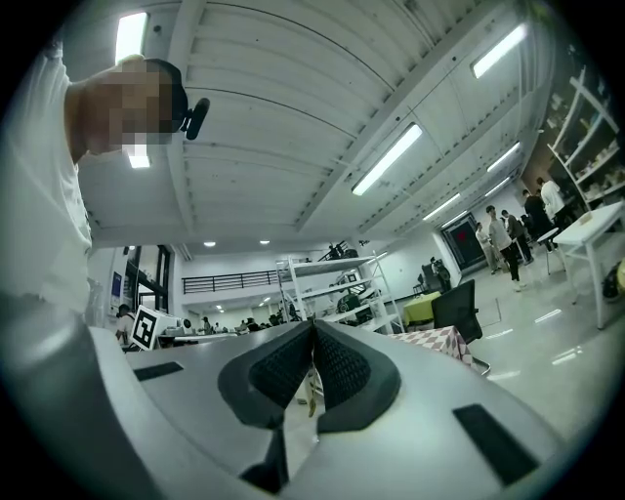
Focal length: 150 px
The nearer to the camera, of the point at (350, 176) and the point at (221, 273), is the point at (350, 176).
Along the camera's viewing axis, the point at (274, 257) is eight hundred fifty-one centimetres out.
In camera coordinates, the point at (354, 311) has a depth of two hundred fourteen centimetres.
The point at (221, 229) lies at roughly two hundred thirty-one centimetres from the camera.
